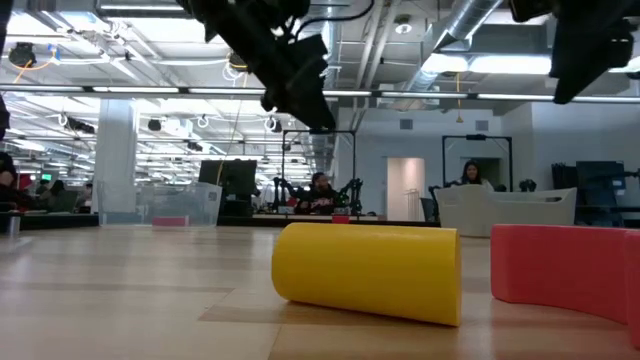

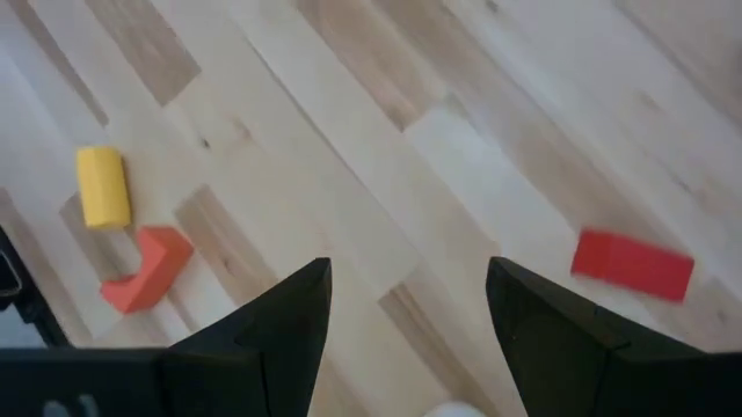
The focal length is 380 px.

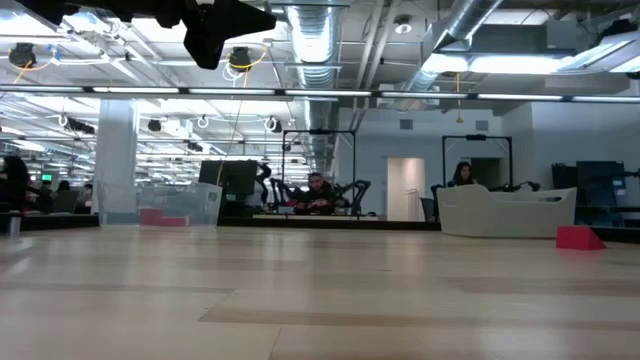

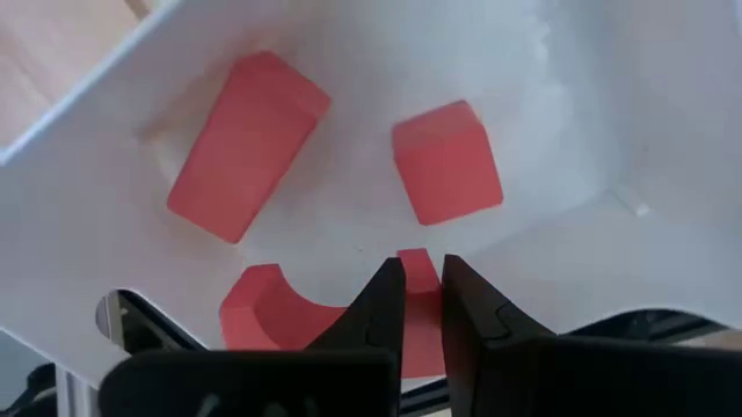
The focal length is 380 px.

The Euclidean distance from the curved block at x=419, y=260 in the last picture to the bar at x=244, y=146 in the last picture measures 7.0 centimetres.
